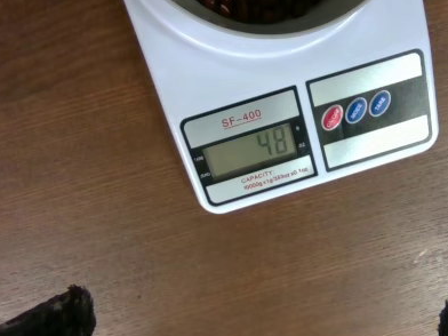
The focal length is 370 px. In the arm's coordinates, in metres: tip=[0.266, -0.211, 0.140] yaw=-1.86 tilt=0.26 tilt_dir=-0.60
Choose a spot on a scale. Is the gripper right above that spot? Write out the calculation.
Scale: pixel (297, 98)
Where the gripper would land: (254, 193)
Error right in the image ~ 0.025 m
Error up in the image ~ 0.056 m
Image right, in the arm's axes = (cos(yaw), sin(yaw)) = (cos(-1.86), sin(-1.86)) = (-0.285, -0.958)
Image up, in the arm's axes = (-sin(yaw), cos(yaw)) = (0.958, -0.285)
Move = error right * image right + error up * image up = 0.025 * (-0.285, -0.958) + 0.056 * (0.958, -0.285) = (0.047, -0.040) m
Goal = tip + move = (0.266, -0.211) + (0.047, -0.040) = (0.313, -0.251) m
Distance to move = sqrt(0.047**2 + (-0.040)**2) = 0.062 m
Lined up (within 0.02 m)? 0.062 >= 0.02, so no
